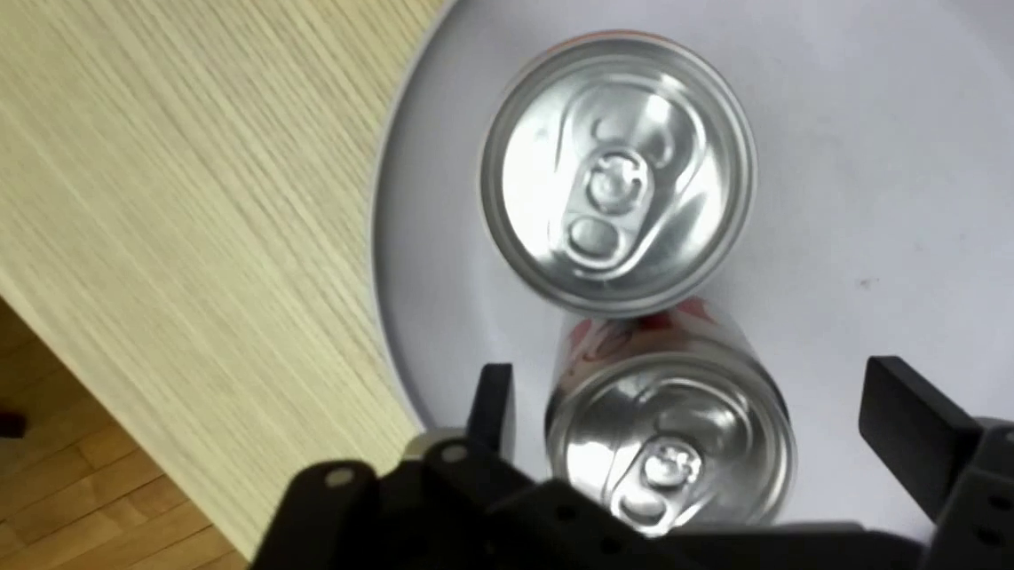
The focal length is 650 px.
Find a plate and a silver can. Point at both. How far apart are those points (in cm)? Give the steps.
Plate: at (934, 251), depth ≈ 22.9 cm
Silver can: at (621, 167), depth ≈ 12.5 cm
Offset in the image plane ≈ 11.9 cm
Depth offset = 22.9 − 12.5 = 10.4 cm
Total distance = √(offset in the image plane² + depth offset²) = √(11.9² + 10.4²) = 15.8 cm
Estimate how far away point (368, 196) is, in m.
0.215
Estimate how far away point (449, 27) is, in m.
0.202
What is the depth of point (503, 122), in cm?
12.4
